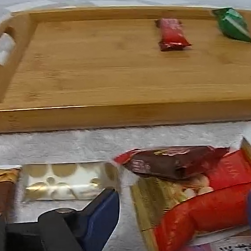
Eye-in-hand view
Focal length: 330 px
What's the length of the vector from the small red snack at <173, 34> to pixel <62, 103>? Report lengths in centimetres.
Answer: Roughly 18.3 centimetres.
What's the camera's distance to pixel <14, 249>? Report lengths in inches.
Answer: Roughly 3.7 inches.
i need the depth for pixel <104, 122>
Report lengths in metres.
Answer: Roughly 0.267 metres.
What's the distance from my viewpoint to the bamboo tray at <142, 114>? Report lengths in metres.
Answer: Roughly 0.264 metres.
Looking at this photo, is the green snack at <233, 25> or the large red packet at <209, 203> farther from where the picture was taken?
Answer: The green snack.
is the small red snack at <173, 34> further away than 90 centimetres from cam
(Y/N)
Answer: N.
